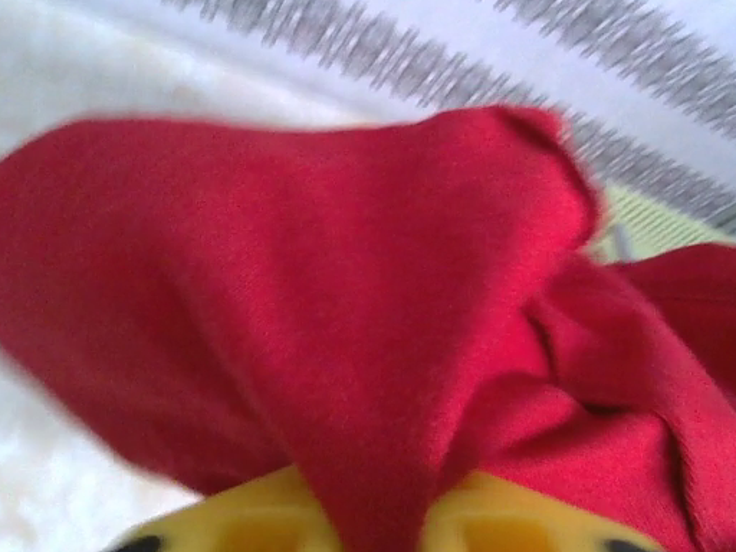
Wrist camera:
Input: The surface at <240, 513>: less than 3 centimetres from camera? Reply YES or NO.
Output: NO
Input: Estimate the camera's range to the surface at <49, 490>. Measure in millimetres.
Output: 312 millimetres
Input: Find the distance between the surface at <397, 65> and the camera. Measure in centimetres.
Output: 57.6 centimetres
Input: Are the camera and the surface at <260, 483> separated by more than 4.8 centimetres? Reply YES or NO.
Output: YES
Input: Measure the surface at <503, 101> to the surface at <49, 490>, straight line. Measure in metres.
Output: 0.554 metres
